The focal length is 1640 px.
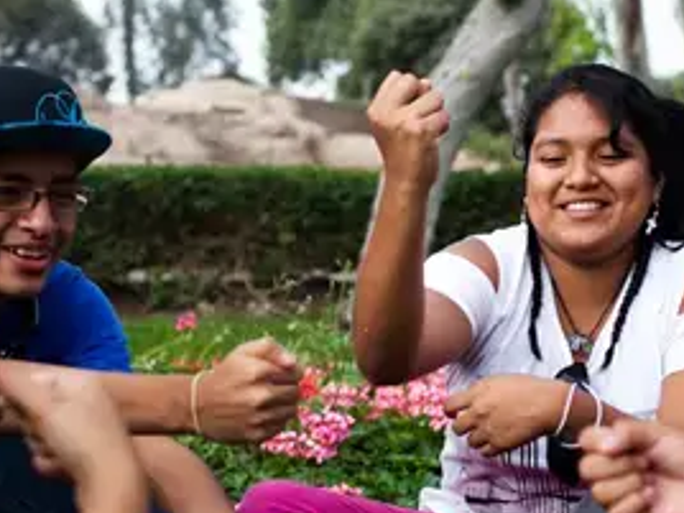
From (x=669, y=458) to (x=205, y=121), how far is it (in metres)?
17.5

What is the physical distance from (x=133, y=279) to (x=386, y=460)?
9045mm

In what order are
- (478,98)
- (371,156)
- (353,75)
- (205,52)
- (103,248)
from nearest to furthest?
1. (478,98)
2. (103,248)
3. (371,156)
4. (353,75)
5. (205,52)

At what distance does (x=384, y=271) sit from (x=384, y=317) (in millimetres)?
104

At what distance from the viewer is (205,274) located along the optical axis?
14587 mm

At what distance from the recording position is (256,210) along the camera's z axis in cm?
1465

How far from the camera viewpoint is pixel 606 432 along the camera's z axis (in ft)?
7.05

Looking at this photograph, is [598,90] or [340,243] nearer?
[598,90]

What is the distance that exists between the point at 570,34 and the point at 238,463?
45959mm

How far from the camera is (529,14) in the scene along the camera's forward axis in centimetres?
979

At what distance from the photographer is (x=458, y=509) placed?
3.58 m

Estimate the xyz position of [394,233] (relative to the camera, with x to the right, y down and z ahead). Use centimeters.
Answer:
(10, -4, 318)

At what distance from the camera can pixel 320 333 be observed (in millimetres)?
9347

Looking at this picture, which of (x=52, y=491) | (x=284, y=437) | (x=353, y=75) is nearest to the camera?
(x=52, y=491)

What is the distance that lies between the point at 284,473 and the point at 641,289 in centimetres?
234

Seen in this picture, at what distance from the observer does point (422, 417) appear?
5778 millimetres

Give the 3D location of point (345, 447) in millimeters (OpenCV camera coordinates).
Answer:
(13, 664, 5704)

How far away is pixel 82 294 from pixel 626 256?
3.83 ft

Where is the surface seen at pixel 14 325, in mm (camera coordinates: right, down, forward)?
(-640, 137, 3311)

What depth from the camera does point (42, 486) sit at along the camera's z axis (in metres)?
3.00

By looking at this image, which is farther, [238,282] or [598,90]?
[238,282]

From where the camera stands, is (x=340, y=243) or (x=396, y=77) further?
(x=340, y=243)

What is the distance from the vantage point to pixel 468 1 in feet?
128
